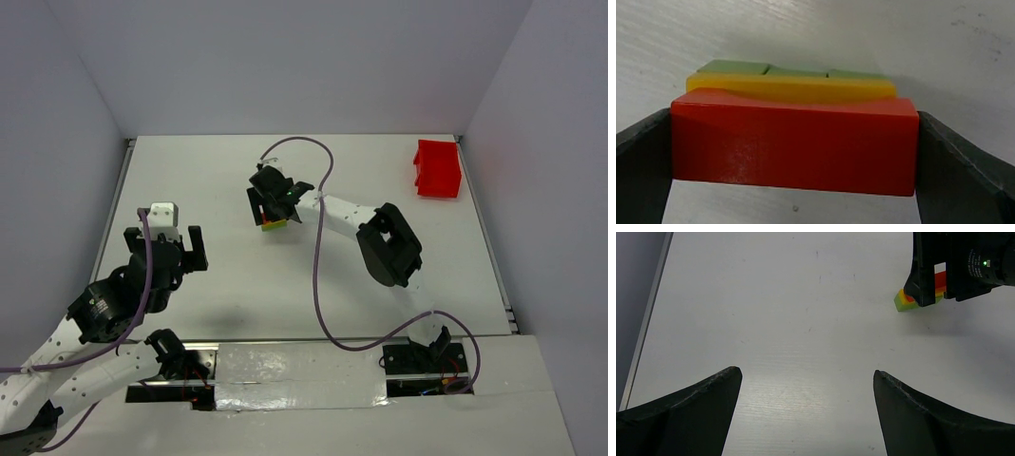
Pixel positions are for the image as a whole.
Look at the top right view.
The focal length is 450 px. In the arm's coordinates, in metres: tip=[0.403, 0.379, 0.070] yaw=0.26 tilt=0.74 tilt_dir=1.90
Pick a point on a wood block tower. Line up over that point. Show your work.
Wood block tower: at (794, 136)
Going straight down, the gripper lands at: (792, 121)
Offset right in the image ≈ 0.002 m
Offset up in the image ≈ -0.001 m
Image right, in the arm's axes = (cos(yaw), sin(yaw)) = (cos(0.26), sin(0.26)) = (0.966, 0.257)
Image up, in the arm's axes = (-sin(yaw), cos(yaw)) = (-0.257, 0.966)
Move = offset right × image right + offset up × image up = 0.002 × (0.966, 0.257) + (-0.001) × (-0.257, 0.966) = (0.002, 0.000) m
Goal = tip + move = (0.403, 0.379) + (0.002, 0.000) = (0.405, 0.379) m
Length of the move = √(0.002² + 0.000²) = 0.002 m
Lined up already (within 0.02 m)? 0.002 < 0.02, so yes
